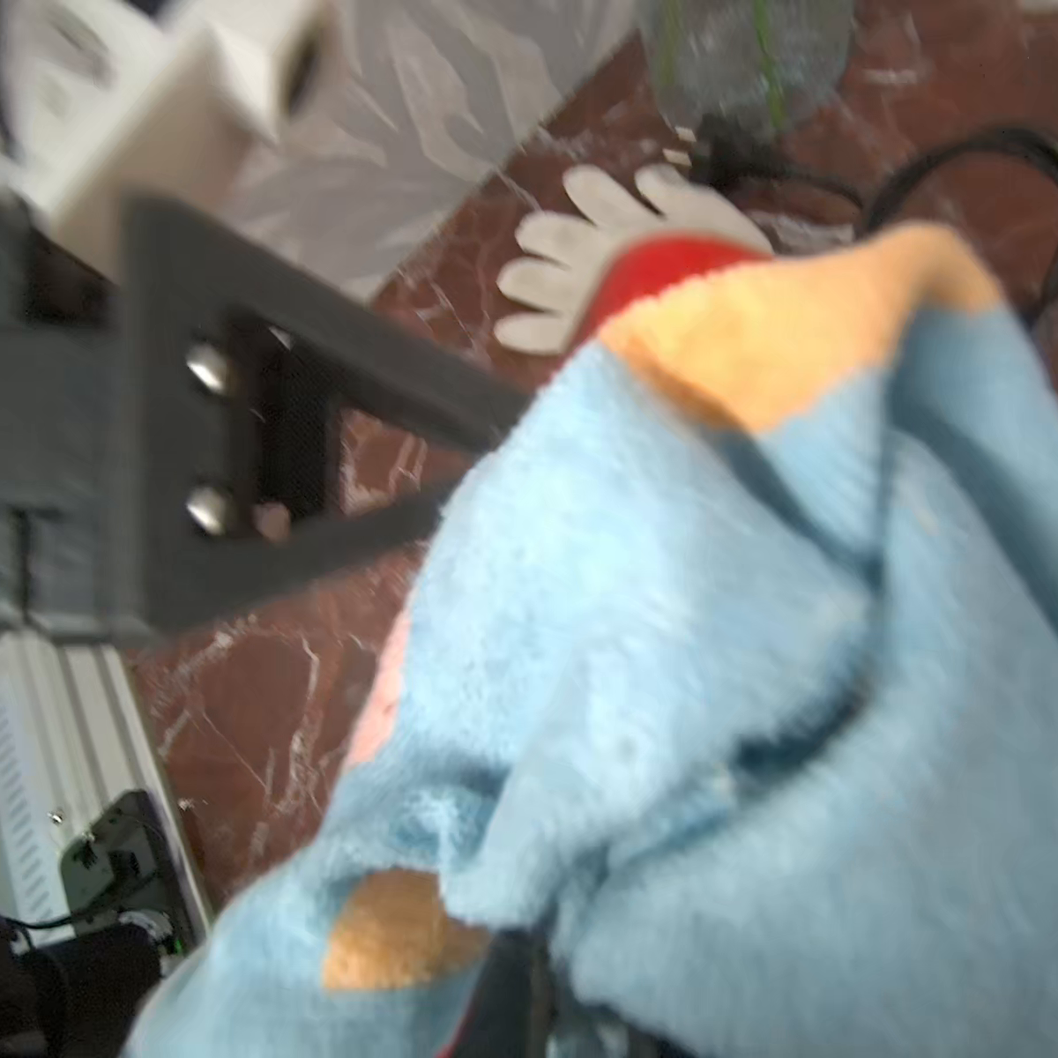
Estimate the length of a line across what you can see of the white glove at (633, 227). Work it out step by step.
True span ≈ 14.7 cm
Edge pixels: (502, 290), (713, 190)
Apparent span = sqrt((713 - 502)^2 + (290 - 190)^2) = 233 px
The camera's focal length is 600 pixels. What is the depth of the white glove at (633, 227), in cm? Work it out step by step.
Distance from the camera = focal length * true span / apparent span = 600 * 14.7 / 233 = 37.9 cm
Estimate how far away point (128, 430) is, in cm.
8.9
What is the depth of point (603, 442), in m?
0.061
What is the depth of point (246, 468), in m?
0.102
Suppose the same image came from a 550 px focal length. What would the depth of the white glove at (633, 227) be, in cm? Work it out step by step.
Distance from the camera = focal length * true span / apparent span = 550 * 14.7 / 233 = 34.7 cm
